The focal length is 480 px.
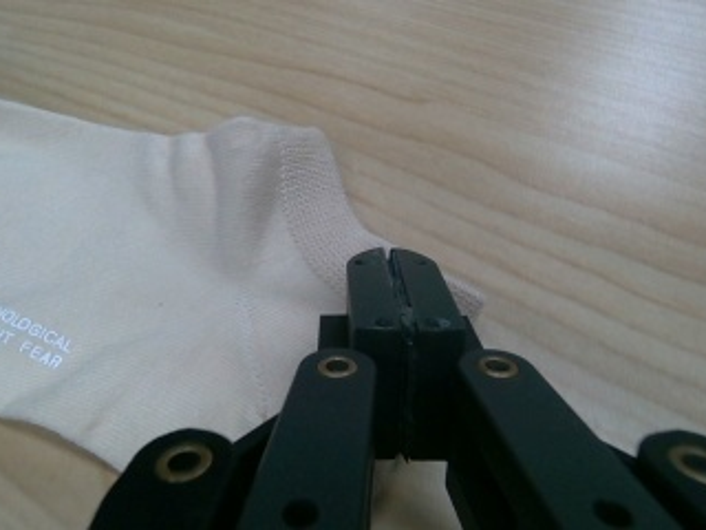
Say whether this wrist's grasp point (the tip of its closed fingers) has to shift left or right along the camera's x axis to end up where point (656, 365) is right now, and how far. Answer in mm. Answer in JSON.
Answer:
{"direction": "right", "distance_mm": 60}

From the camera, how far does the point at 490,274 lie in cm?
11.9

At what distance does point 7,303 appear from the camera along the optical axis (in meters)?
0.119

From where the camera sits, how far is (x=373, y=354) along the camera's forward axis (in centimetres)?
7.5

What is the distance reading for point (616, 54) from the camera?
0.158 metres

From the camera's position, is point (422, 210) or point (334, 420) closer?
point (334, 420)

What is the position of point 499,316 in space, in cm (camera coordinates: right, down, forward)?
(3.5, 1.2, 11.3)

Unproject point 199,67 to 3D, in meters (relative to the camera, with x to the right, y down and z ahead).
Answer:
(-0.052, -0.067, 0.160)

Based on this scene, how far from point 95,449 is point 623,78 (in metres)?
0.179

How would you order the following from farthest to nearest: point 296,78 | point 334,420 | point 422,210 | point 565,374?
point 296,78 > point 422,210 > point 565,374 > point 334,420

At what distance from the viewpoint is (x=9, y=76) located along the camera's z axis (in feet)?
0.532

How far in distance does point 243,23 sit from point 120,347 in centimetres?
12.9

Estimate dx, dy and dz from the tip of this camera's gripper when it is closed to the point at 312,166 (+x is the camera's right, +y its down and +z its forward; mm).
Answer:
(-19, -32, 11)

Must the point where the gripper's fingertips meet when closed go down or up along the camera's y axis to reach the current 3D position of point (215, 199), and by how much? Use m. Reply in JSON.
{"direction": "up", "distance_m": 0.024}

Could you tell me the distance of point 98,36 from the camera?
6.72 inches

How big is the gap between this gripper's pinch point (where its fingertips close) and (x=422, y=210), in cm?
2.9

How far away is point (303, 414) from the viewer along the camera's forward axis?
6.0 cm

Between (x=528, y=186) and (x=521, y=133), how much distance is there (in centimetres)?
2.0

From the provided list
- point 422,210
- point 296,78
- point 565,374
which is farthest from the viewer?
point 296,78

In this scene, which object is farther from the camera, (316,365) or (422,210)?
(422,210)

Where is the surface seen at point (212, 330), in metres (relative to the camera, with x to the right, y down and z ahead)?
(-0.029, 0.013, 0.098)

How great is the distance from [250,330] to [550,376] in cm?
6.6

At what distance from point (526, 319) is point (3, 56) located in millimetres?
193

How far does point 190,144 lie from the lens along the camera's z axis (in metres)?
0.140

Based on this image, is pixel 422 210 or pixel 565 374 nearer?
pixel 565 374

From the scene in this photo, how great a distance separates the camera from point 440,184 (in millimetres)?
133
